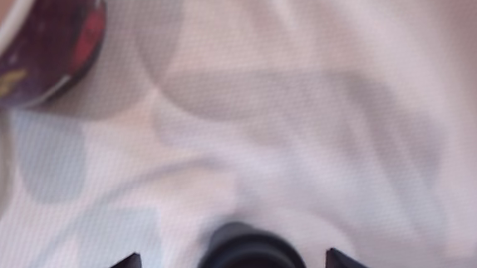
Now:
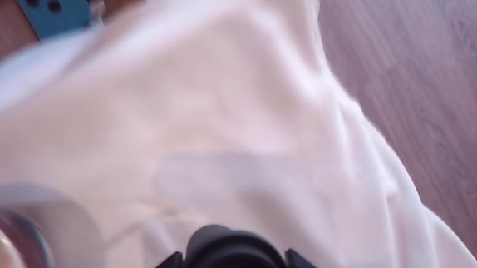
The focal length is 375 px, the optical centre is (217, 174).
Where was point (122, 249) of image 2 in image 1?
[196, 31]
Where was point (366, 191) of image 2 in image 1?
out of view
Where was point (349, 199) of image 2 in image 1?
out of view
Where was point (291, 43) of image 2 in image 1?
out of view
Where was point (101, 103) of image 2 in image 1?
out of view
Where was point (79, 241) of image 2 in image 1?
[136, 10]
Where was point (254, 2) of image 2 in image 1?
out of view
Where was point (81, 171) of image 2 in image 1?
out of view
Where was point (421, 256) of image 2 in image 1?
out of view
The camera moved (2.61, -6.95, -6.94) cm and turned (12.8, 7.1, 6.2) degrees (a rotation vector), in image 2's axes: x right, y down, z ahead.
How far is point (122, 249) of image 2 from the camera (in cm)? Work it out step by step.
Match in image 1: (196, 31)
Lens distortion: small
With the camera's turn undone = (196, 31) rotated by (-12.8, -7.1, -6.2) degrees = (141, 125)
Parallax in y = 125 - 249 = -124 px
Pixels from centre = 125 - 174 = -49 px
Depth = (focal length * move down - pixels from centre * move ahead) / parallax = (375 * (-6.95) - (-49) * (-6.94)) / (-124) = (-2606.25 - 340.06) / (-124) = -2946.31 / (-124) = 23.8 cm
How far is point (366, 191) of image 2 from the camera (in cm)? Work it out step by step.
Match in image 1: out of view, so can't triangulate
Depth by eye ~ 28.3 cm
